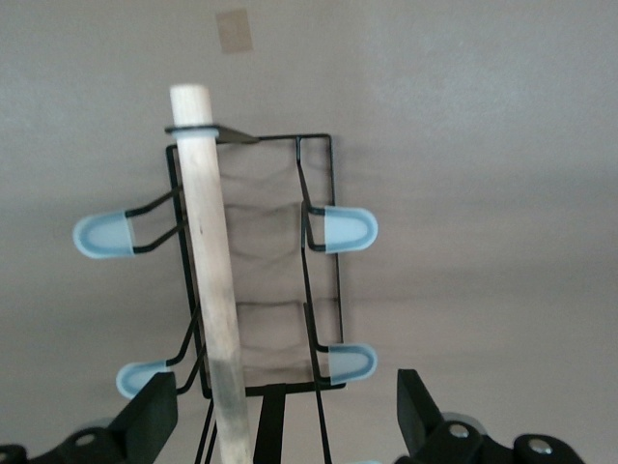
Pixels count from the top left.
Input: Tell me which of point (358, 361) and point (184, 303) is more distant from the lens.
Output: point (184, 303)
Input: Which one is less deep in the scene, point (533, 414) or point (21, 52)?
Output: point (21, 52)
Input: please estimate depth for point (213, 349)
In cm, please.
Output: around 15.4 centimeters
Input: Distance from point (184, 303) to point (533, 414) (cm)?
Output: around 35.0 centimeters
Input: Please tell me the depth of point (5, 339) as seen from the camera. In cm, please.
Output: around 32.8 centimeters
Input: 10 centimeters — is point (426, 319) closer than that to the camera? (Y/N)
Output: N
